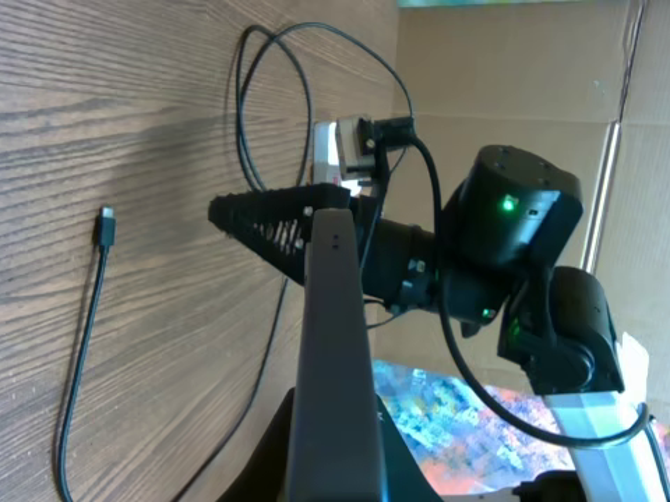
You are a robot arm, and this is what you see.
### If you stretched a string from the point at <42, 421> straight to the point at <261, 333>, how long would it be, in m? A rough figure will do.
0.29 m

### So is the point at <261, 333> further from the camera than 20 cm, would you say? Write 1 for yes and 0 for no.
1

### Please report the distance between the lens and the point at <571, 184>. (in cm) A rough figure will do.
27 cm

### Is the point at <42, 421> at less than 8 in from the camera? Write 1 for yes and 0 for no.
0

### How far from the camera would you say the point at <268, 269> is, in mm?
569 mm

